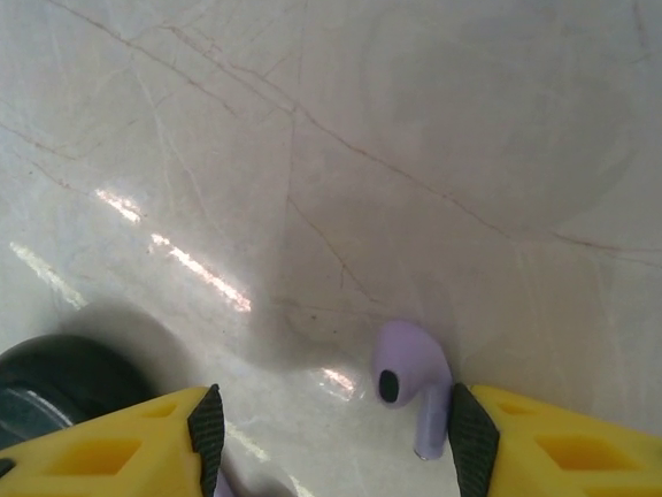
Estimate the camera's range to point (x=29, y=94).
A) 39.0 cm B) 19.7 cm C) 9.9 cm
C) 9.9 cm
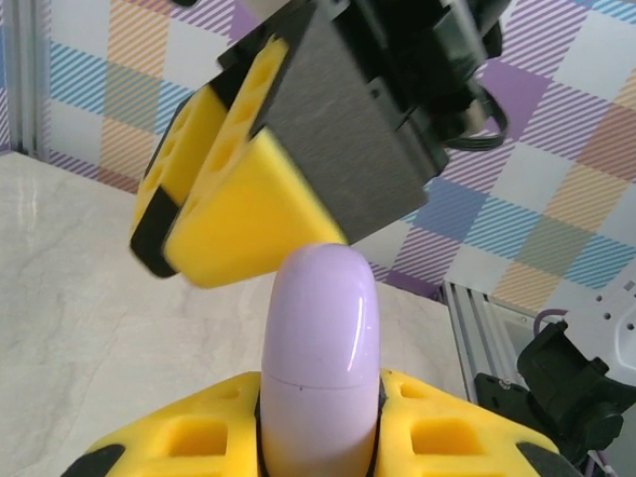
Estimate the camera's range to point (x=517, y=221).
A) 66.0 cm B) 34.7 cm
A) 66.0 cm
